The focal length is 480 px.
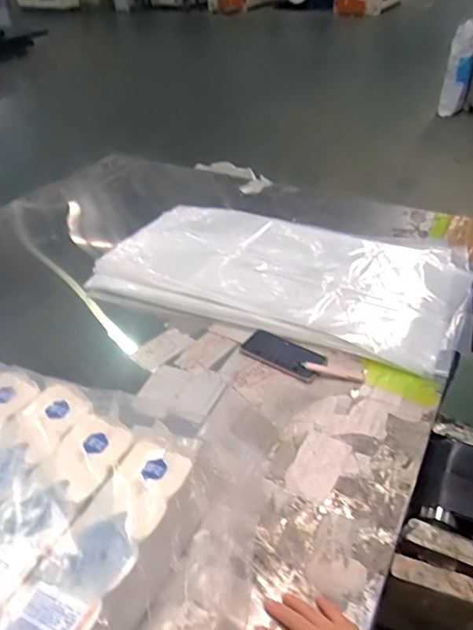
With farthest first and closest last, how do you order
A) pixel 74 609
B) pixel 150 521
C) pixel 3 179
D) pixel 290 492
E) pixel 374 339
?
pixel 3 179 → pixel 374 339 → pixel 290 492 → pixel 150 521 → pixel 74 609

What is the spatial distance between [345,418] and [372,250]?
1.831ft

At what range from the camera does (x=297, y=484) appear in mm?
721

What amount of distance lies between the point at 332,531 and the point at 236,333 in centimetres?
45.9

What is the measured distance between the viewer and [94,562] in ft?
1.638

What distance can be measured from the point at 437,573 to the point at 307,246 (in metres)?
0.804

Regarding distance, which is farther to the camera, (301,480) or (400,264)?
(400,264)

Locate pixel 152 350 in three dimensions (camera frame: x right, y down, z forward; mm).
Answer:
(-173, 75, 981)

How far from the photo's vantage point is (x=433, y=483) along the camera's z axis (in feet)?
2.340

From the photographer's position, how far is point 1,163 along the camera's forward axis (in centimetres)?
234.2

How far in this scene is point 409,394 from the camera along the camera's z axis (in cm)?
86.4

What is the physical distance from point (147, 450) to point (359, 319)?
57.2 centimetres

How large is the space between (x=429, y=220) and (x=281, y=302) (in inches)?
24.28

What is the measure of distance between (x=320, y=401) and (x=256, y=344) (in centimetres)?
18.7

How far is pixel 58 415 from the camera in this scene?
0.674 metres

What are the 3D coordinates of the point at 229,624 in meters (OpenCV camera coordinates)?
(-0.008, 0.382, 0.558)

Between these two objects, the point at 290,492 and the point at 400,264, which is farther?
the point at 400,264

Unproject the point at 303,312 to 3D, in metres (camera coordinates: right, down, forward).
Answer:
(0.144, -0.004, 1.030)

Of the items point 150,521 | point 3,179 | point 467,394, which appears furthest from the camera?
point 3,179

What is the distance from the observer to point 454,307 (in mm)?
1076

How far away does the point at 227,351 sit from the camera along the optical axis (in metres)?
0.964

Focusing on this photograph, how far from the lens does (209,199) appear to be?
1.645 m
